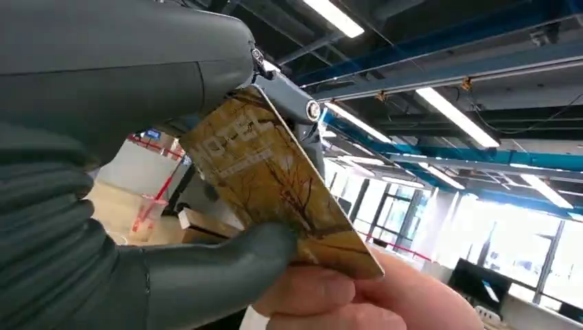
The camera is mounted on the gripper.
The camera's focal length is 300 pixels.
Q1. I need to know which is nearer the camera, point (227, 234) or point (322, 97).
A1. Point (227, 234)

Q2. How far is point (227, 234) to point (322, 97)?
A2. 137.0in

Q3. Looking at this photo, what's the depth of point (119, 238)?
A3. 33.9in

